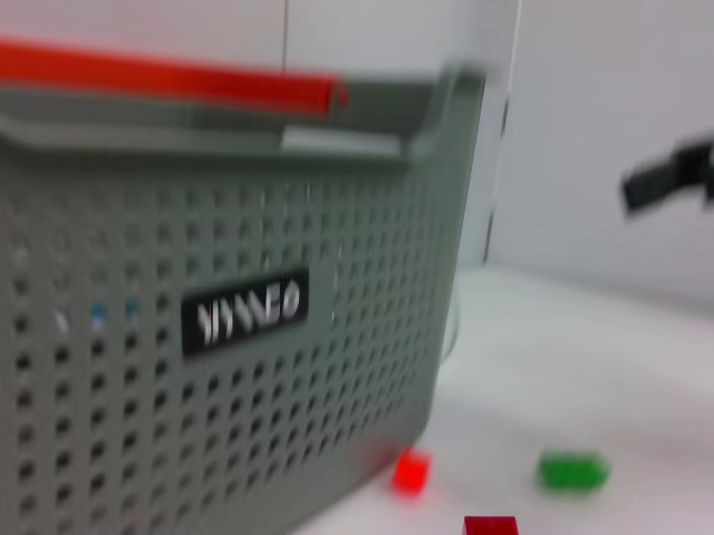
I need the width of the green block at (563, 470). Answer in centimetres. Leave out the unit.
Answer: 2.0
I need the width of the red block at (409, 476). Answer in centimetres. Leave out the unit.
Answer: 1.6
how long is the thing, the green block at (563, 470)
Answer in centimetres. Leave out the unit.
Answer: 3.6
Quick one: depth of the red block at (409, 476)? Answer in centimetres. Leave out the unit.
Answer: 33.0
